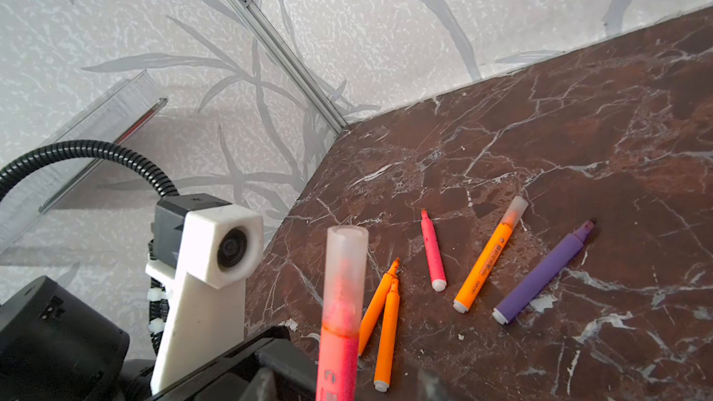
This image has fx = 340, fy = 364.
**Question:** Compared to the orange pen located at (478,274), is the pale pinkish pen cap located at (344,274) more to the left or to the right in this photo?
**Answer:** left

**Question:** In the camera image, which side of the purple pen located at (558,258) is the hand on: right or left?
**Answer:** left

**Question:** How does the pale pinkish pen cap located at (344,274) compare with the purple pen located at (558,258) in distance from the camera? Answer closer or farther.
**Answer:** closer

